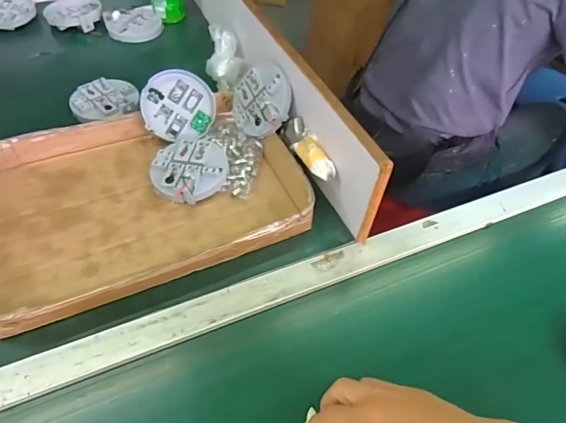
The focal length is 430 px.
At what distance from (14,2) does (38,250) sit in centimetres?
62.4

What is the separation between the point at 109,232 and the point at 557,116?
3.303 ft

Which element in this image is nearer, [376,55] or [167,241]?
[167,241]

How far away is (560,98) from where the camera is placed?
131.3 centimetres

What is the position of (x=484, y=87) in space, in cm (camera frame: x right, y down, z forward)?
(34.8, -21.3, 73.9)

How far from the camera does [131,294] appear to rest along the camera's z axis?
0.463 metres

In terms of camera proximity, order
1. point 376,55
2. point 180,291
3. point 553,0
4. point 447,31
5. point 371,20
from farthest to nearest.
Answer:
1. point 371,20
2. point 376,55
3. point 447,31
4. point 553,0
5. point 180,291

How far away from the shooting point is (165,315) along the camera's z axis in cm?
46.8

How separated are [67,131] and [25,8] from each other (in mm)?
415

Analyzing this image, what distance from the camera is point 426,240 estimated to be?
21.93 inches

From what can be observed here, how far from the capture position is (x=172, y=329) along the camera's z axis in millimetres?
457

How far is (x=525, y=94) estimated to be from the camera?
1359 millimetres

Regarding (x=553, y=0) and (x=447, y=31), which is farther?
(x=447, y=31)

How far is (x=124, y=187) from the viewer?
1.898ft

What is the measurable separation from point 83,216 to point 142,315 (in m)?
0.161

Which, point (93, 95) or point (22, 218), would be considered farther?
point (93, 95)

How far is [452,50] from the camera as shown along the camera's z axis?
2.357 ft

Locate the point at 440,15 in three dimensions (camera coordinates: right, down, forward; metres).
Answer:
(0.266, -0.332, 0.726)

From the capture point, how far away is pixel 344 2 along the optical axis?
1.395m

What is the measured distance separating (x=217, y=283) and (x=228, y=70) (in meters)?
0.359

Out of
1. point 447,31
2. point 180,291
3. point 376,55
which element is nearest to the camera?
point 180,291

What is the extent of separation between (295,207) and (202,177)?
12.8cm

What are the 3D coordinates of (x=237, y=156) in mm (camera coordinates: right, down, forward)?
(-65, -78, 608)
